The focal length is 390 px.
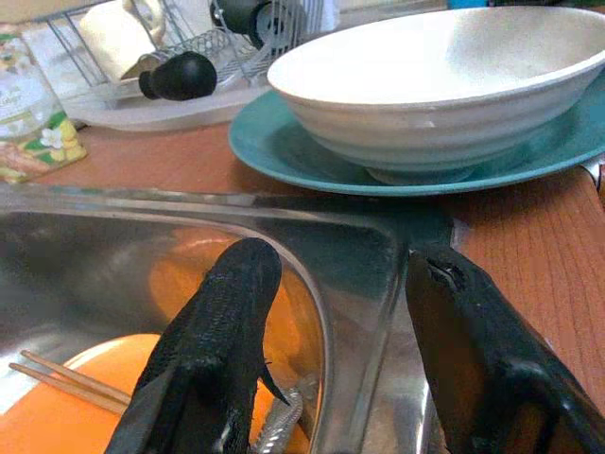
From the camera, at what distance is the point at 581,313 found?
137 mm

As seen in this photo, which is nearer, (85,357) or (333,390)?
(333,390)

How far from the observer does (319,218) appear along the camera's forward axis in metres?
0.21

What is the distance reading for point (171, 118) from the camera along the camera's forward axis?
380mm

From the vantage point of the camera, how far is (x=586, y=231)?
0.17 metres

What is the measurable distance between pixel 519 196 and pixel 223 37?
21.00 inches

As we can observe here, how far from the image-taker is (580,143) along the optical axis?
0.623 ft

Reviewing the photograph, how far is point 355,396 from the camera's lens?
0.12 meters

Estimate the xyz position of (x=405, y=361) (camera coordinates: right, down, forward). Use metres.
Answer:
(0.034, 0.045, 0.129)

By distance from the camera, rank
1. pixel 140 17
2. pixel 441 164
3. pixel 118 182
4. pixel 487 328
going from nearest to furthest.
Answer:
pixel 487 328
pixel 441 164
pixel 118 182
pixel 140 17

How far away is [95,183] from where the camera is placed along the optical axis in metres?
0.33

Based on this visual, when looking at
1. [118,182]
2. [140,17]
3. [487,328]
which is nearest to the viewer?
[487,328]

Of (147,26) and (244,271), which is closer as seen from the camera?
(244,271)

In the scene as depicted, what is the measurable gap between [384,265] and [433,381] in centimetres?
8.8

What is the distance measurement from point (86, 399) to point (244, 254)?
0.28m

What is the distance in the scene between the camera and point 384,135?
15.0 cm

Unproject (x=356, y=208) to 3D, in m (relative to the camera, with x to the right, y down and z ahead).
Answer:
(0.028, -0.011, 0.205)

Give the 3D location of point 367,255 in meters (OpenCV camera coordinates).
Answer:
(0.029, 0.012, 0.177)

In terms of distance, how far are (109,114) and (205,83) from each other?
5.05 inches

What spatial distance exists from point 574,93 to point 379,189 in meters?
0.08

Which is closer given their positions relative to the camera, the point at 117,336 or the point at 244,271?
the point at 244,271

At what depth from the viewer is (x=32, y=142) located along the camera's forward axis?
1.161 feet

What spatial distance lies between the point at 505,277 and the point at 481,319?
105mm
